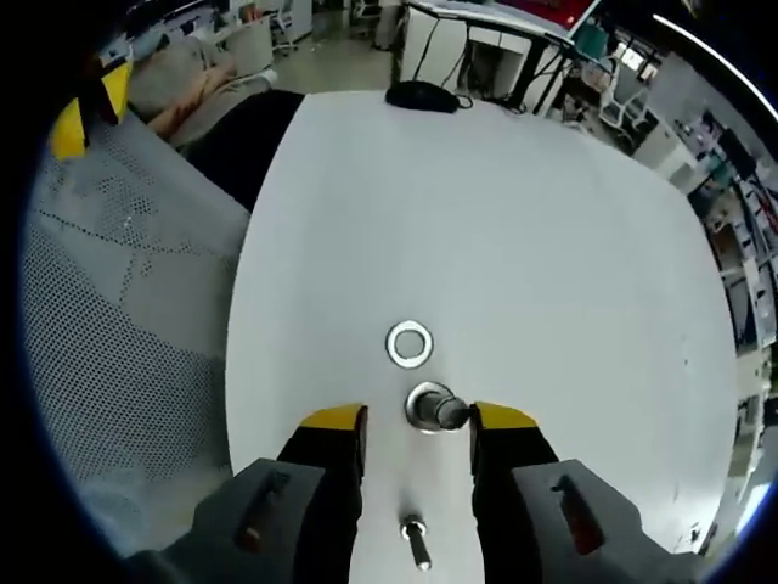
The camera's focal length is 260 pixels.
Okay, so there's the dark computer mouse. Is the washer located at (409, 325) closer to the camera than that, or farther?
Closer.
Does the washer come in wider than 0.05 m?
No.
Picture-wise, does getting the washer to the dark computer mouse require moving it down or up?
Up.
